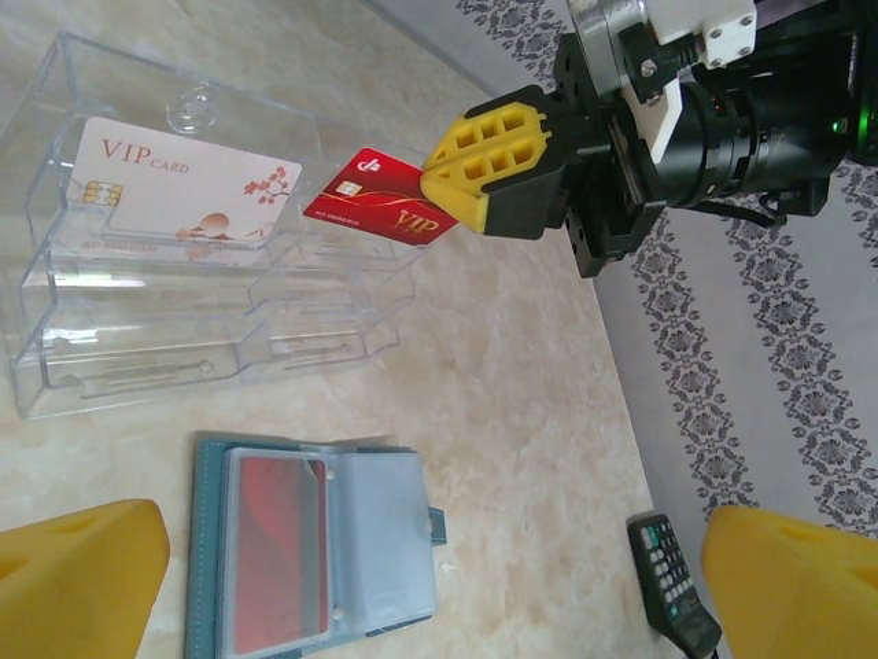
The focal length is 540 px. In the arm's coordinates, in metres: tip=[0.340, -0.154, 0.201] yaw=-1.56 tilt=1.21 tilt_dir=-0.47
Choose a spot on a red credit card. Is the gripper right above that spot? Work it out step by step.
Red credit card: pixel (279, 549)
Going straight down, the gripper lands at: (39, 584)
Error right in the image ≈ 0.093 m
Error up in the image ≈ 0.022 m
Image right, in the arm's axes = (cos(yaw), sin(yaw)) = (cos(-1.56), sin(-1.56)) = (0.011, -1.000)
Image up, in the arm's axes = (-sin(yaw), cos(yaw)) = (1.000, 0.011)
Move = error right × image right + error up × image up = 0.093 × (0.011, -1.000) + 0.022 × (1.000, 0.011) = (0.023, -0.093) m
Target = tip + move = (0.340, -0.154) + (0.023, -0.093) = (0.363, -0.247) m
Distance to move = √(0.023² + (-0.093)²) = 0.096 m
Lined up (within 0.02 m)? 0.096 ≥ 0.02, so no
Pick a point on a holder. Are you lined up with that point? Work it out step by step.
Holder: pixel (329, 542)
Going straight down, the gripper lands at: (39, 584)
Error right in the image ≈ 0.124 m
Error up in the image ≈ 0.030 m
Image right, in the arm's axes = (cos(yaw), sin(yaw)) = (cos(-1.56), sin(-1.56)) = (0.011, -1.000)
Image up, in the arm's axes = (-sin(yaw), cos(yaw)) = (1.000, 0.011)
Move = error right × image right + error up × image up = 0.124 × (0.011, -1.000) + 0.030 × (1.000, 0.011) = (0.031, -0.124) m
Target = tip + move = (0.340, -0.154) + (0.031, -0.124) = (0.371, -0.278) m
Distance to move = √(0.031² + (-0.124)²) = 0.128 m
Lined up (within 0.02 m)? 0.128 ≥ 0.02, so no
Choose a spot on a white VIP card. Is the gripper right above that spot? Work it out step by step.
White VIP card: pixel (185, 186)
Going straight down, the gripper lands at: (39, 584)
Error right in the image ≈ -0.021 m (measured parallel to the ground, though from here the point appears right of the landing spot)
Error up in the image ≈ 0.132 m
Image right, in the arm's axes = (cos(yaw), sin(yaw)) = (cos(-1.56), sin(-1.56)) = (0.011, -1.000)
Image up, in the arm's axes = (-sin(yaw), cos(yaw)) = (1.000, 0.011)
Move = error right × image right + error up × image up = -0.021 × (0.011, -1.000) + 0.132 × (1.000, 0.011) = (0.132, 0.022) m
Target = tip + move = (0.340, -0.154) + (0.132, 0.022) = (0.472, -0.132) m
Distance to move = √(0.132² + 0.022²) = 0.134 m
Lined up (within 0.02 m)? 0.134 ≥ 0.02, so no
